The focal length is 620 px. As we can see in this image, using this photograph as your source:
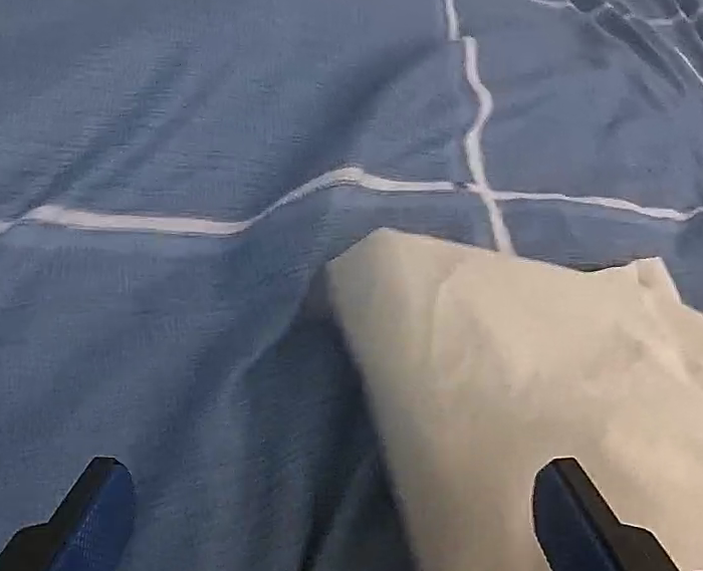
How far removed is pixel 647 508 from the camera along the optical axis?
0.502 ft

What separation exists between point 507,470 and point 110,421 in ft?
0.364

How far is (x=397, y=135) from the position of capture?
276 millimetres

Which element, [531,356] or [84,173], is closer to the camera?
[531,356]

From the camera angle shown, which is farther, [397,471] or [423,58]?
[423,58]

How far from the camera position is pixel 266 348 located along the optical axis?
0.193 metres

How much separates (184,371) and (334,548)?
7.0cm

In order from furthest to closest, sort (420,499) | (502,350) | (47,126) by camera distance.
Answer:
1. (47,126)
2. (502,350)
3. (420,499)

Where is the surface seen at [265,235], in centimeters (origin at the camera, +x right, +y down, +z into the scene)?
(-3.2, -1.9, 22.6)

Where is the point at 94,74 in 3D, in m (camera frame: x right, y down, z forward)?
(-0.098, -0.082, 0.215)

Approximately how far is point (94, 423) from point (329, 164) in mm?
142

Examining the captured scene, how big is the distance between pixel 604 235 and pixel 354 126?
0.140 metres

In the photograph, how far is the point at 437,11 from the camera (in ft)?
1.165

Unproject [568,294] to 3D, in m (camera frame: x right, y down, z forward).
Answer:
(0.075, 0.003, 0.206)

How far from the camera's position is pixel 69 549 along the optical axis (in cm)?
7.9

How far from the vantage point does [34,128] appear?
0.196m

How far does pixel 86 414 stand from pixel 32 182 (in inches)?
3.31

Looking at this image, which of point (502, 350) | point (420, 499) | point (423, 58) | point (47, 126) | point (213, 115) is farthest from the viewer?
point (423, 58)

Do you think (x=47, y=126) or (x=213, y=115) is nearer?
(x=47, y=126)

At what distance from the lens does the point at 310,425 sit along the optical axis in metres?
0.181

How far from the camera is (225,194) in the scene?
23.2 cm

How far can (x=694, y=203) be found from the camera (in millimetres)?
361

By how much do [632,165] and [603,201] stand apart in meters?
0.062
